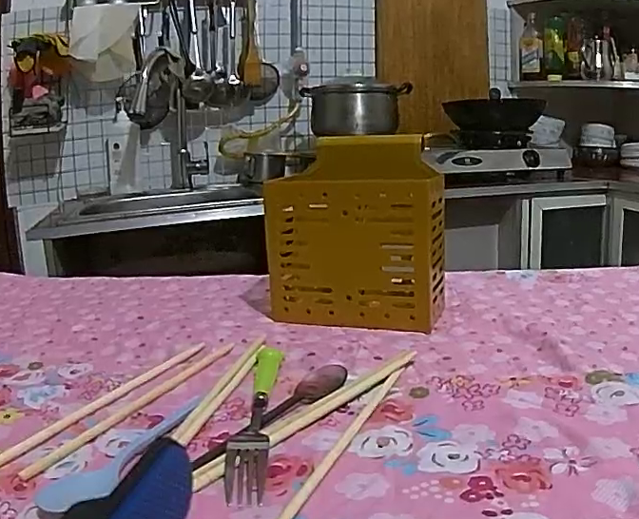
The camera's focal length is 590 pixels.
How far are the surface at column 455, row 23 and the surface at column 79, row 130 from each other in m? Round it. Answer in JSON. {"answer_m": 1.3}
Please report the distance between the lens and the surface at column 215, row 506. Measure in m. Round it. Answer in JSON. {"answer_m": 0.3}
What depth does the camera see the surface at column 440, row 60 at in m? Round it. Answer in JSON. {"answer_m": 1.9}
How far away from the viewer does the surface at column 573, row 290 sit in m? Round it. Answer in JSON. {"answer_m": 0.6}
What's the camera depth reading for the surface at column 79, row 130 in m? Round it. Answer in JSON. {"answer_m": 1.7}
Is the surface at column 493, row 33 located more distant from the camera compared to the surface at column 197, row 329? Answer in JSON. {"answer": true}
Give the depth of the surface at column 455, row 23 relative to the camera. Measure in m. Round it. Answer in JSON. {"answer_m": 1.9}
